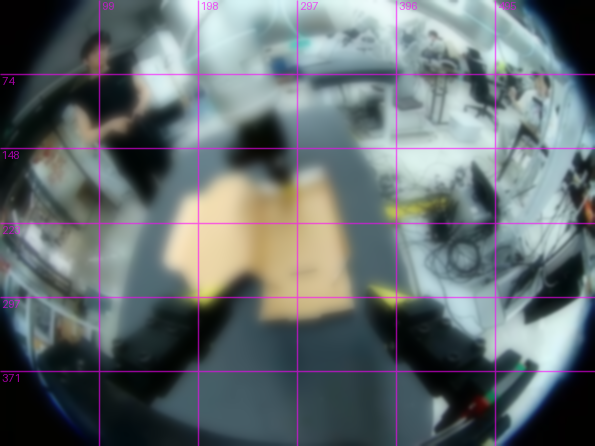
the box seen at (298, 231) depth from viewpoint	35.4 cm.
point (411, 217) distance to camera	103.4 cm.
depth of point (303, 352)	23.3 cm.
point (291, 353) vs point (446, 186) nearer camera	Point (291, 353).
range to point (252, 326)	26.9 cm.
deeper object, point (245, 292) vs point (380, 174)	Point (380, 174).
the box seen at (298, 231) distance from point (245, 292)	14.3 cm.
